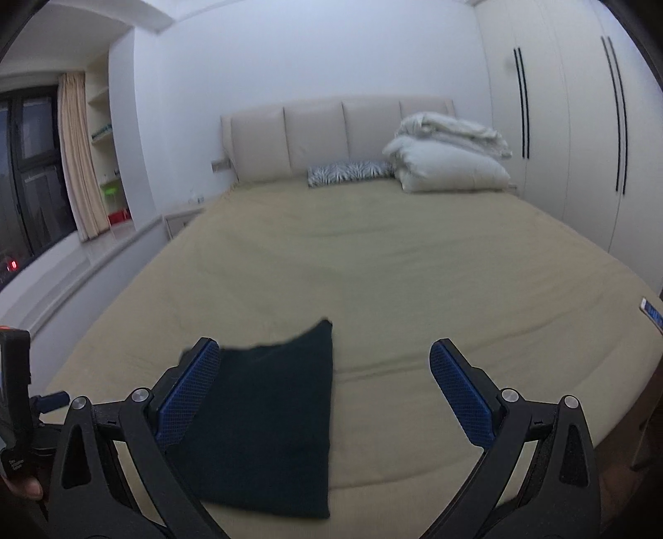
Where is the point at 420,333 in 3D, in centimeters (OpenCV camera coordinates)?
(20.2, 14.0, 53.1)

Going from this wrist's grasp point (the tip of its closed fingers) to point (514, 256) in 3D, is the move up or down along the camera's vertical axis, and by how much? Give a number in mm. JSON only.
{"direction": "up", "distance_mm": 85}

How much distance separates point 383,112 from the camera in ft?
5.472

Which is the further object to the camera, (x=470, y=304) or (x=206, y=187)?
(x=206, y=187)

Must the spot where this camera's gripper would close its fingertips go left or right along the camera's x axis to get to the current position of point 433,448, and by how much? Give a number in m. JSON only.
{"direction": "right", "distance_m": 0.156}

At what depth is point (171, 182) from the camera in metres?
1.916

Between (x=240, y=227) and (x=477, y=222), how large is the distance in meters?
1.161

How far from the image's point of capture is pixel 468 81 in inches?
61.79

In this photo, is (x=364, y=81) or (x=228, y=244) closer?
(x=228, y=244)

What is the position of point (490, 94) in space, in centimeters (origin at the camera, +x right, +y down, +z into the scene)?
(144.1, -155.6, 157.4)

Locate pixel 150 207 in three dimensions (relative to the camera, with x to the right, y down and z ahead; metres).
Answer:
(-1.532, -0.539, 1.808)

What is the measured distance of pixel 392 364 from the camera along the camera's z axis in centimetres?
46.8

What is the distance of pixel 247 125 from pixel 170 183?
889 millimetres

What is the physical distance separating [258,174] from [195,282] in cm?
126.6

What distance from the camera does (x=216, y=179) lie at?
6.436 feet

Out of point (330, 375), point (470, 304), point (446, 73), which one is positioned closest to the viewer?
point (330, 375)

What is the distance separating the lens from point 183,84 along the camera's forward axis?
60.04 inches

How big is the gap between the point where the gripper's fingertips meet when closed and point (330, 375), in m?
0.356

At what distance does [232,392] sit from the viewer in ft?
1.371

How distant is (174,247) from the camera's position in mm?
1124

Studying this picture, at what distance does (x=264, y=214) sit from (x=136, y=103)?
1.584m

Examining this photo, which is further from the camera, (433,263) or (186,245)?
(186,245)

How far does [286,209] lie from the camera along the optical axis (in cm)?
144.4

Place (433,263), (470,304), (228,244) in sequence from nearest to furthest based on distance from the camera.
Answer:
(470,304) < (433,263) < (228,244)

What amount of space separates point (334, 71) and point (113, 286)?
2.239m

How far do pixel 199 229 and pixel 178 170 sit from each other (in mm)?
1025

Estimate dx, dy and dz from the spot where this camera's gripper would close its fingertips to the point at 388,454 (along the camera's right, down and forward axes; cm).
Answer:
(8.7, 23.6, 17.5)
